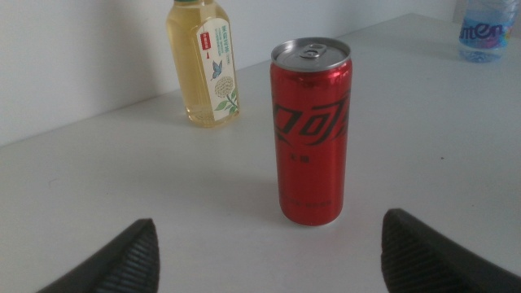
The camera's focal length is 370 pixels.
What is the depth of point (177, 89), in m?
0.56
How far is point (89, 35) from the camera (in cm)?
46.8
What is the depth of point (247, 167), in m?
0.38
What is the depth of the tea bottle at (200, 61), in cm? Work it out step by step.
Actual size ≈ 6.7 cm
Opposite edges: (176, 67), (233, 55)
Size in pixels = √((233 - 176)² + (67 - 55)²) = 58 px
Depth = focal length × actual size / size in pixels = 370 × 6.7 / 58 = 42.7 cm
